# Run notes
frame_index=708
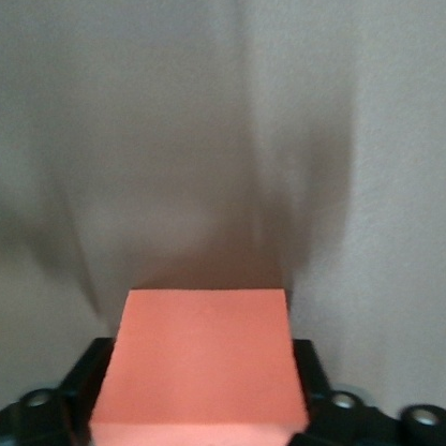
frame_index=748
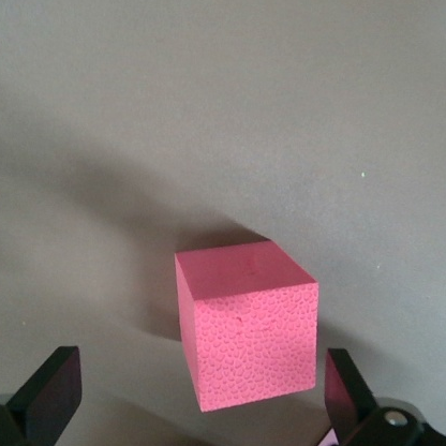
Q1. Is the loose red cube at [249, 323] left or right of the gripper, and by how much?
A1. To line the gripper up with the loose red cube at [249, 323], it needs to move 0.8 in to the right.

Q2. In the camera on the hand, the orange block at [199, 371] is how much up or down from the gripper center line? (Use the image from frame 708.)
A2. From the hand camera's perspective, the orange block at [199, 371] is offset from the gripper centerline by 0.6 in up.

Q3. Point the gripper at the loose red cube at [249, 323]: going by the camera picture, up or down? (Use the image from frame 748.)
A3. From the wrist cam's viewpoint, getting the tool on the loose red cube at [249, 323] means going up.

